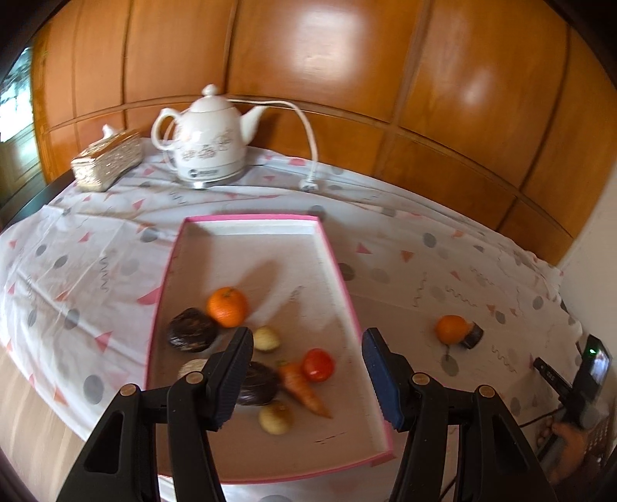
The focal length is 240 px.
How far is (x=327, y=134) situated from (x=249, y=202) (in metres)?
0.25

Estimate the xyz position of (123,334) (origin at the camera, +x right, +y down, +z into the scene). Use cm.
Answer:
(-19.2, 6.9, 18.7)

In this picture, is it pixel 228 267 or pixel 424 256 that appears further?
pixel 424 256

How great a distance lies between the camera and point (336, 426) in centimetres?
17.0

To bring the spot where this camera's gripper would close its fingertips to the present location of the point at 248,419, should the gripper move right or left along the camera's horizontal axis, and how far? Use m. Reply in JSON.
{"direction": "left", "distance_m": 0.048}

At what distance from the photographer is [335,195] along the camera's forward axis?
44.8cm

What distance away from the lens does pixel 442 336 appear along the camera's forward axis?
0.25m

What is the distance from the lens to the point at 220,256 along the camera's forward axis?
284mm

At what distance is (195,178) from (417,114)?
465 mm

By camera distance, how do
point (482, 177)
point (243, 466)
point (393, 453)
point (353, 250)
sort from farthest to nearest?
1. point (482, 177)
2. point (353, 250)
3. point (393, 453)
4. point (243, 466)

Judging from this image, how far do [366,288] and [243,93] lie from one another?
1.586 feet

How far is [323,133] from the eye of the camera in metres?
0.45

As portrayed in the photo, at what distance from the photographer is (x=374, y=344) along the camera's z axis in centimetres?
9.7

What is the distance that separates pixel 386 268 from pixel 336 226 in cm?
10.5

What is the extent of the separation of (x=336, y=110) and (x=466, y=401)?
519 millimetres

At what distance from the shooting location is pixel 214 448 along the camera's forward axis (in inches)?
5.49

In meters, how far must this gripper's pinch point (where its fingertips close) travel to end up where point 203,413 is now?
0.08

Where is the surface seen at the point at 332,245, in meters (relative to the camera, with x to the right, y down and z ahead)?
(0.037, -0.033, 0.339)

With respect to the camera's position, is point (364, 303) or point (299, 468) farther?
point (364, 303)

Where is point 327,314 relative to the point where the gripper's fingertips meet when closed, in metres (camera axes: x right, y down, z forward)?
(0.023, 0.014, 0.122)

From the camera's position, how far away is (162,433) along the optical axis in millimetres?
134

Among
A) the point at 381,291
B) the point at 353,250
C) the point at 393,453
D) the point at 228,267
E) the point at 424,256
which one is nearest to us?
the point at 393,453

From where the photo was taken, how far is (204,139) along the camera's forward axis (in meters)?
0.34

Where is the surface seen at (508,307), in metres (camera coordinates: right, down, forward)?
(0.393, 0.075, 0.334)

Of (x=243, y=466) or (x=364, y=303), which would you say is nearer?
(x=243, y=466)

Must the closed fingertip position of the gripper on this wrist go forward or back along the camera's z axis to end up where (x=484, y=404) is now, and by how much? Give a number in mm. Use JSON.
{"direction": "back", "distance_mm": 78}
